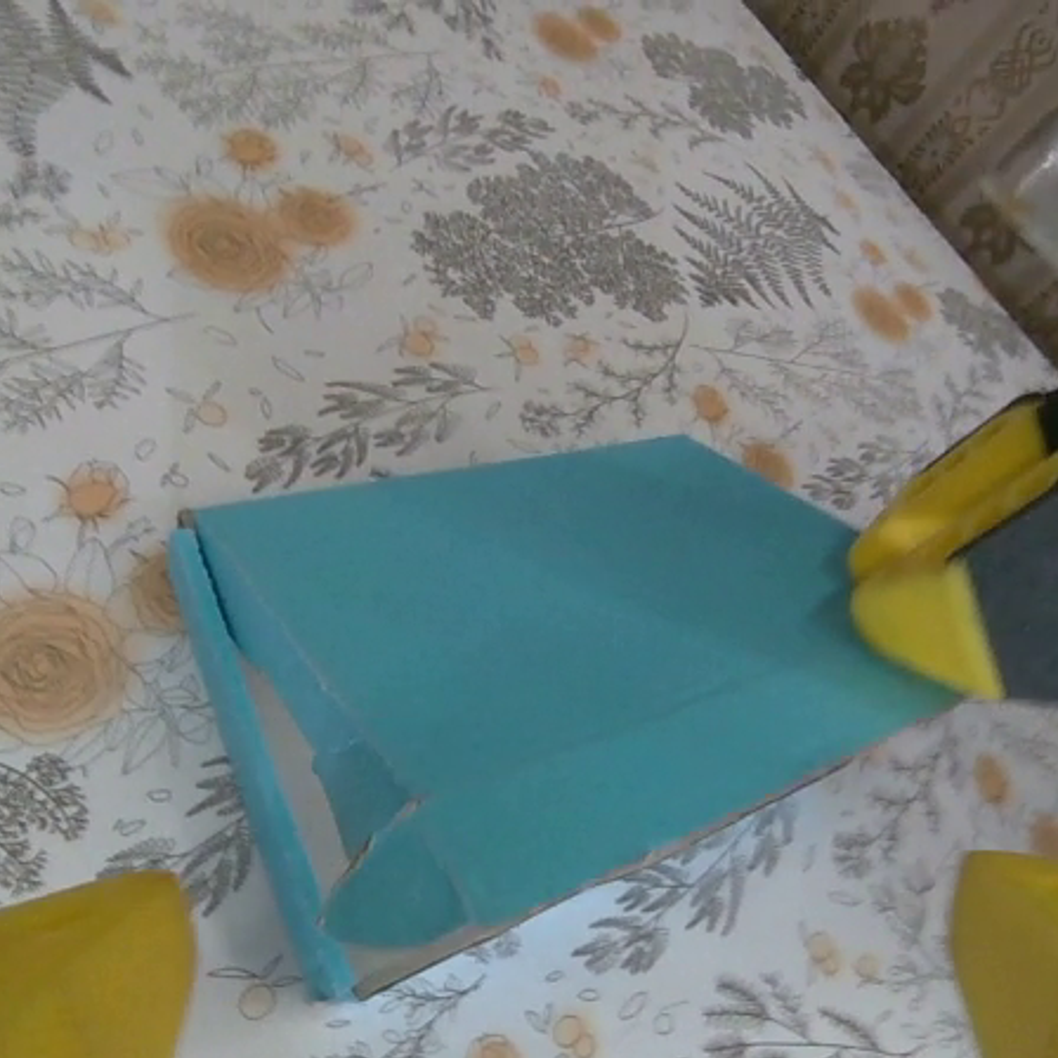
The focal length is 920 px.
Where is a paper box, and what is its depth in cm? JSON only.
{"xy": [499, 683], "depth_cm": 20.2}
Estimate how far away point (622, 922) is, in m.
0.28
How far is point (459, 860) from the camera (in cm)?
15.7
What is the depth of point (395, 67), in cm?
43.4
